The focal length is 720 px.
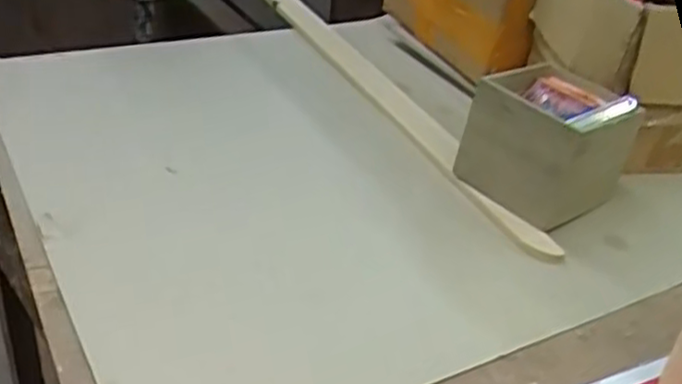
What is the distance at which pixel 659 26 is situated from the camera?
2.295 feet

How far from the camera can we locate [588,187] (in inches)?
28.97

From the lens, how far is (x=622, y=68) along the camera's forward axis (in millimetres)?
728

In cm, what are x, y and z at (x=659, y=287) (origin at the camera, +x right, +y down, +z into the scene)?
(29.7, 8.9, 67.5)

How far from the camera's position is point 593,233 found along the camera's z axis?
2.413 ft

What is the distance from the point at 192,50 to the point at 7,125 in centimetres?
27.0

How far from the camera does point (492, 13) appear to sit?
0.913 meters

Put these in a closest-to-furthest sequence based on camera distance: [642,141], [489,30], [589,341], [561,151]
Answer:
1. [589,341]
2. [561,151]
3. [642,141]
4. [489,30]

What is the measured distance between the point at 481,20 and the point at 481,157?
10.19 inches

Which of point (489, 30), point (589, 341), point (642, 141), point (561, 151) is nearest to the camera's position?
point (589, 341)

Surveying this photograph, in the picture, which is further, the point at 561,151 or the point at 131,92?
the point at 131,92

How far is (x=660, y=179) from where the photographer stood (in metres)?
0.807

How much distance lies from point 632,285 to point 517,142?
0.173 meters

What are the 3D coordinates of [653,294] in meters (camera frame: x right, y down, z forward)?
(0.291, 0.095, 0.673)

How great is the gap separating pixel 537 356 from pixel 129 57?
0.634 meters

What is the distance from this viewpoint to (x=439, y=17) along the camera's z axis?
0.992m

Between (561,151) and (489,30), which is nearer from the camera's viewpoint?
(561,151)

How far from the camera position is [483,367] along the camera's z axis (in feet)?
1.883

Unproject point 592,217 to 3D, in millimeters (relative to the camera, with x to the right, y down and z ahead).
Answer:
(263, 27, 755)

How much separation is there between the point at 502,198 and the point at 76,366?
1.405ft

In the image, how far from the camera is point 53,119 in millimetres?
970

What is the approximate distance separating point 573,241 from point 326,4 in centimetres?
227.5

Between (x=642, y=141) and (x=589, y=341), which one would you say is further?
(x=642, y=141)
